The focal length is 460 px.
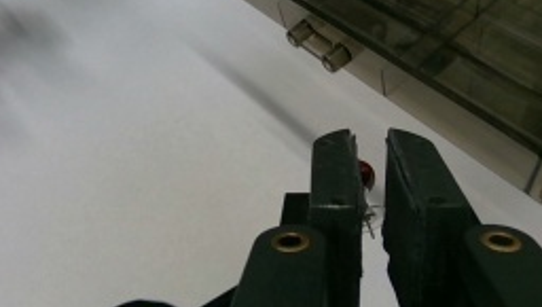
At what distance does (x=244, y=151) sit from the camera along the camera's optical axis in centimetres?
29.1

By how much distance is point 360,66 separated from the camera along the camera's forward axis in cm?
20.0

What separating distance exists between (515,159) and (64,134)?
29.1 centimetres

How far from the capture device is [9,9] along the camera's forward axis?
44.6 cm

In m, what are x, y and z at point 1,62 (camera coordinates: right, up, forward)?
(-0.217, 0.075, 0.400)

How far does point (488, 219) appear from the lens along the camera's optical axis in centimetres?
22.8

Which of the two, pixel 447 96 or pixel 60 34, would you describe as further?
pixel 60 34

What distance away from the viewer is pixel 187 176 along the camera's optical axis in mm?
290

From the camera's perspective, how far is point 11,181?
1.052 feet

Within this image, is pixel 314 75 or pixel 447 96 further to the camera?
pixel 314 75

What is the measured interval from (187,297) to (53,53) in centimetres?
25.0

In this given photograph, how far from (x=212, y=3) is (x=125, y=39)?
76 mm

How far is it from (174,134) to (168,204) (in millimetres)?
52

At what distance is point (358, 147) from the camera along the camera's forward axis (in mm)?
273

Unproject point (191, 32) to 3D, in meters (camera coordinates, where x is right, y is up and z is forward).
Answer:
(-0.061, 0.096, 0.370)

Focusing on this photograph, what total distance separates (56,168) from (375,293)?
0.723ft

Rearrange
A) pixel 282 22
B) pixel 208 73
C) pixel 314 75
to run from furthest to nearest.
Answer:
pixel 208 73, pixel 314 75, pixel 282 22

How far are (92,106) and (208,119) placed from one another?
92 millimetres

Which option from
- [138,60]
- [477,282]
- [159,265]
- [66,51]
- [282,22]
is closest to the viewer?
[477,282]

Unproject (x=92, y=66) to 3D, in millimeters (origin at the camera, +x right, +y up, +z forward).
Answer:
(-136, 67, 372)

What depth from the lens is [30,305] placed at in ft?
0.866

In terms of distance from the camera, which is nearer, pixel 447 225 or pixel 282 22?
pixel 447 225

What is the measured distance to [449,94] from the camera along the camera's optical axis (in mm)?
156
